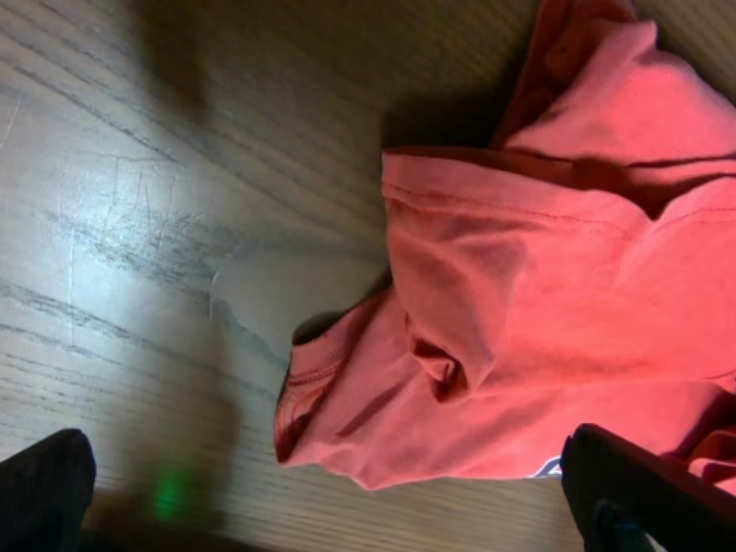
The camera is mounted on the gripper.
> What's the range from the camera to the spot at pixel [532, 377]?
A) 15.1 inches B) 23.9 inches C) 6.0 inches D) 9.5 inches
D
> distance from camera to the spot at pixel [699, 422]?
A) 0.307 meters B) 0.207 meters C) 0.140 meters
A
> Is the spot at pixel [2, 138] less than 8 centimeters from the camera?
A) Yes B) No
B
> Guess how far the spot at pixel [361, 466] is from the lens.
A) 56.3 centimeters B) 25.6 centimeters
B
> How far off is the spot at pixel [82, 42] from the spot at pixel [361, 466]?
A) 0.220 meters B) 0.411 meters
A
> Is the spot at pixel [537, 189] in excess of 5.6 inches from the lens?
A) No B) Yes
B
